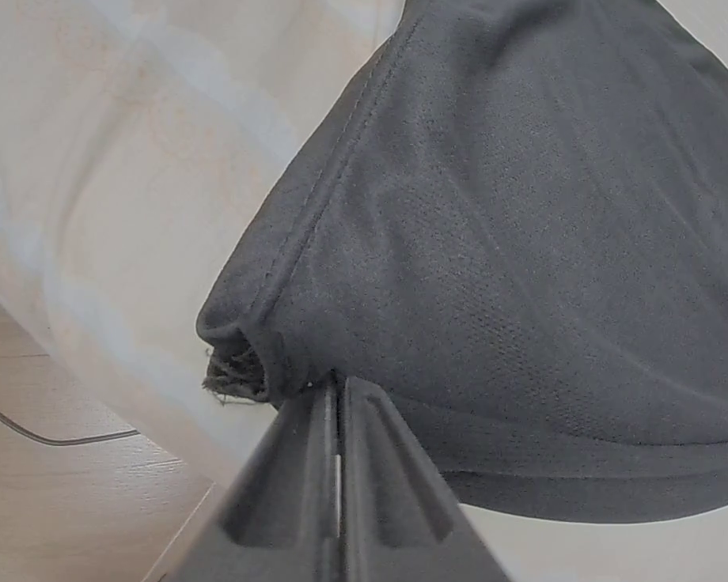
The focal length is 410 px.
How big is the depth gap between the point at <699, 32> and the point at <327, 214>? In m, please. Round it.
=> approximately 0.20 m
How far away from the viewer does the point at <138, 368> sit? In m, please. Round it.
=> approximately 0.10 m
Nearer to camera: the point at <363, 31>, or the point at <168, 243>?
=> the point at <168, 243>
Camera-to-point at <225, 54> range? In m, please. Round it.
=> approximately 0.11 m
distance camera the point at <295, 148>
In m, please. Round it.
=> approximately 0.12 m
